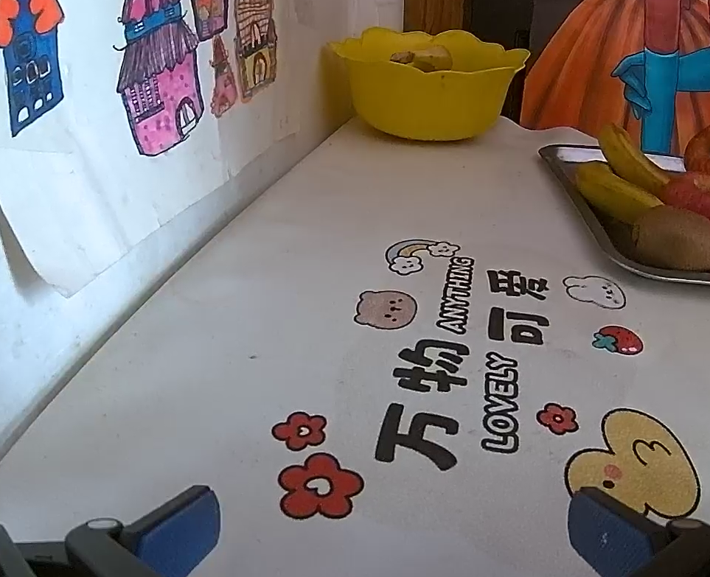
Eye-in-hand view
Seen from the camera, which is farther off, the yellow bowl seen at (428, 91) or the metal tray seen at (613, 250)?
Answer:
yellow bowl
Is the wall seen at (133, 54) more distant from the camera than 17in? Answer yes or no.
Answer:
no
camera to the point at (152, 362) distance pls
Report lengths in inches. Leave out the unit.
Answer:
9.7
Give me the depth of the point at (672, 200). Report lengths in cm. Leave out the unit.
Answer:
35.1
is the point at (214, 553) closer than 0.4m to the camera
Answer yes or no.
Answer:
yes
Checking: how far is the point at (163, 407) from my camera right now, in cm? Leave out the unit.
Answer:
22.1
